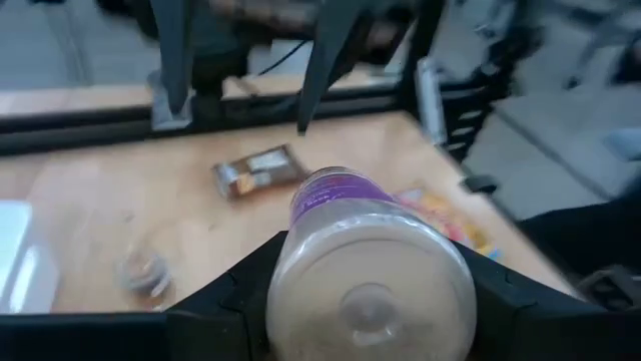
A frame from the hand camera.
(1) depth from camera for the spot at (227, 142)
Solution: 51 cm
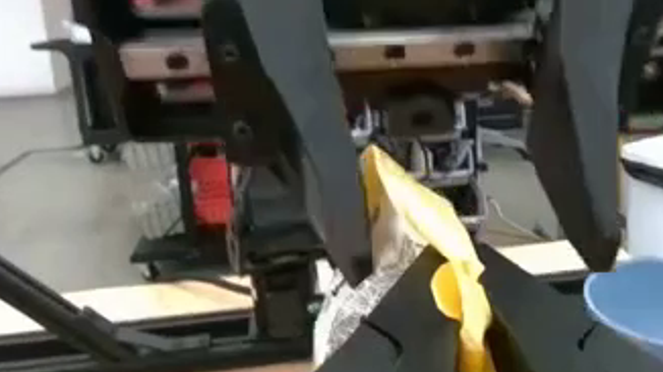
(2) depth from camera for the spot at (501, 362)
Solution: 8 cm
